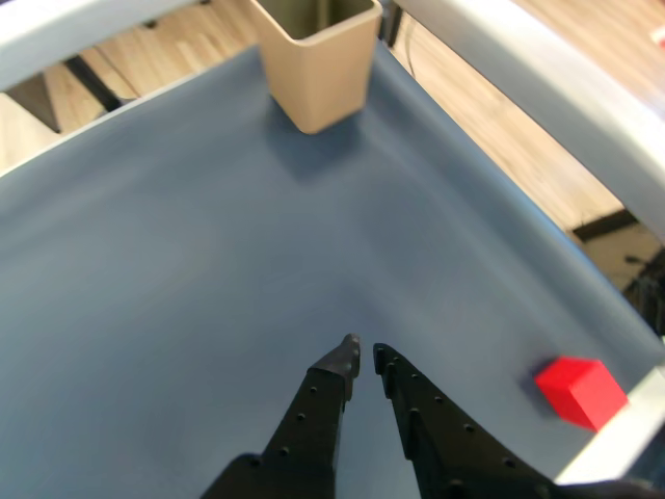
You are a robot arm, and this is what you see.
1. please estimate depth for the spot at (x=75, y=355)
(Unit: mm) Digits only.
179
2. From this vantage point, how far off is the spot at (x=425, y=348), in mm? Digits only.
181
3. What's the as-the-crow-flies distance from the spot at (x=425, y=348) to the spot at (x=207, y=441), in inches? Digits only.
6.4
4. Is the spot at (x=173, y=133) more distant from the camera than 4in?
yes
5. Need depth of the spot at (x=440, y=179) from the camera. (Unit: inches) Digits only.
7.9
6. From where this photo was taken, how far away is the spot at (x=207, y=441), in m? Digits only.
0.172
